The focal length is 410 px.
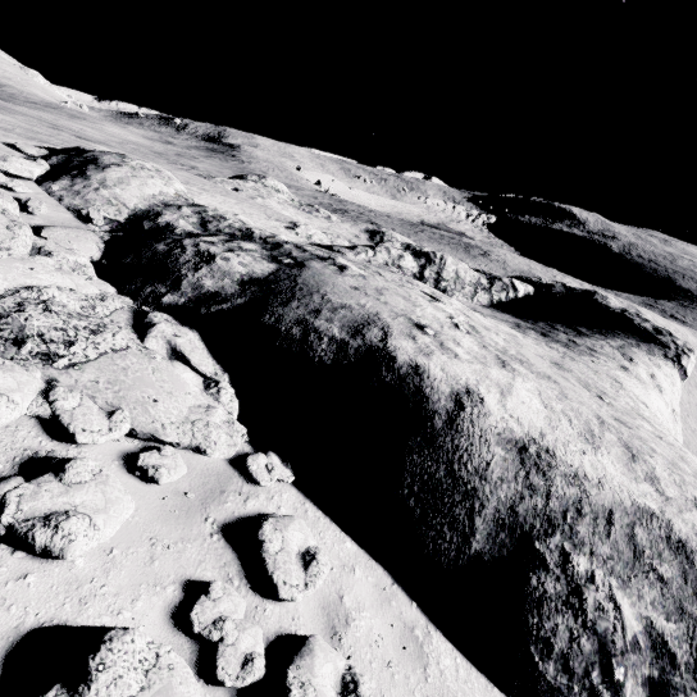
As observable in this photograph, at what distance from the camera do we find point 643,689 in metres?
5.44

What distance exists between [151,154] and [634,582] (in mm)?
66117

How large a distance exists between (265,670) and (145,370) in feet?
12.0

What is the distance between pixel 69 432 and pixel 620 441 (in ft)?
27.7

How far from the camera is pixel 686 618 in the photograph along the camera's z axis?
5.92 metres

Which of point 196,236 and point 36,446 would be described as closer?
point 36,446

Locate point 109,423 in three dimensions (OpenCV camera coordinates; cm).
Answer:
(-275, 85, 478)

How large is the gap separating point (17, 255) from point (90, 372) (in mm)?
2588

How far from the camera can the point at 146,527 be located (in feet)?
14.1

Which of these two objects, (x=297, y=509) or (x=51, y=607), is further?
(x=297, y=509)

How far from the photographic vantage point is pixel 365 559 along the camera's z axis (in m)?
5.69

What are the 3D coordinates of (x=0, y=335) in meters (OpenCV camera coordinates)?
(-4.17, -0.18, 4.93)

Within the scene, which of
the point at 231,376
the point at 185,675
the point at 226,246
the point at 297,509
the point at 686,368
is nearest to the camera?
the point at 185,675

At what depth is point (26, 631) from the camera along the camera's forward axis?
314cm

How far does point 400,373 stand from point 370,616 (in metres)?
3.20

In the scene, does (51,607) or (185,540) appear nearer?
(51,607)

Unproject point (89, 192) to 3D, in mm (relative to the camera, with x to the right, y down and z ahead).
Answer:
(-6205, -3751, 9660)

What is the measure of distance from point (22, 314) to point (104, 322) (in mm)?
998

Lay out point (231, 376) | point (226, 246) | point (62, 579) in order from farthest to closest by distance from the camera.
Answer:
point (226, 246) → point (231, 376) → point (62, 579)

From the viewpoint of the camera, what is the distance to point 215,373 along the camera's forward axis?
252 inches

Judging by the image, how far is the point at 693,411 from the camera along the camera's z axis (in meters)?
36.1

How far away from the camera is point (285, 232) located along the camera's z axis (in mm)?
21572

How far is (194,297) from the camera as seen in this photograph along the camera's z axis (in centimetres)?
729
